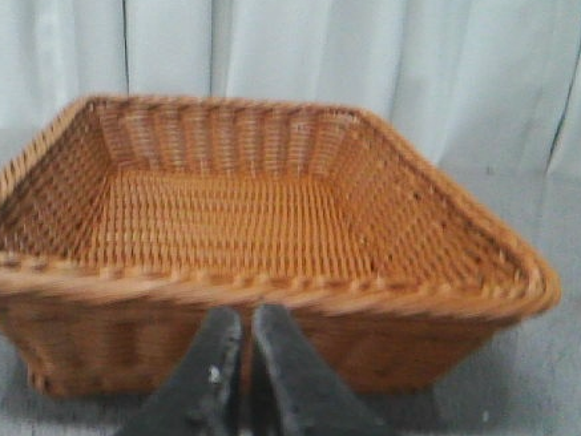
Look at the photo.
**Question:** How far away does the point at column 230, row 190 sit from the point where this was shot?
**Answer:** 493 mm.

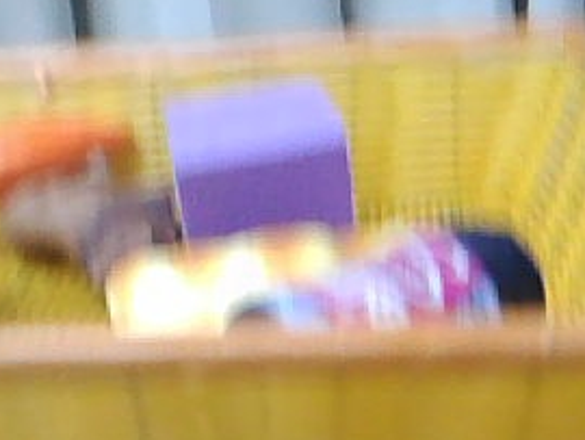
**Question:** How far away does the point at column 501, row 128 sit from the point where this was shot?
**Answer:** 451 mm.

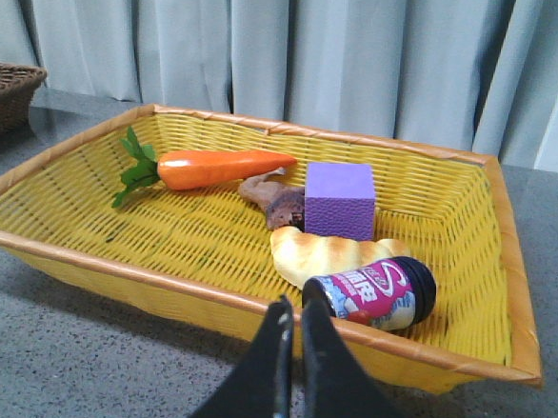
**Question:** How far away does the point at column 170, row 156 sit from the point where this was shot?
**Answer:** 481 mm.

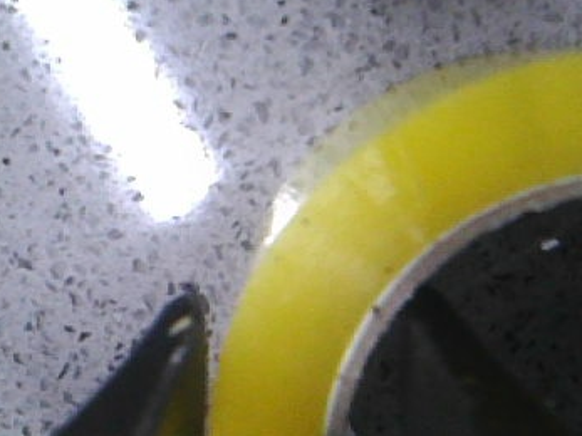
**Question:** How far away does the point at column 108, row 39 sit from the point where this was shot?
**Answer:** 151 mm.

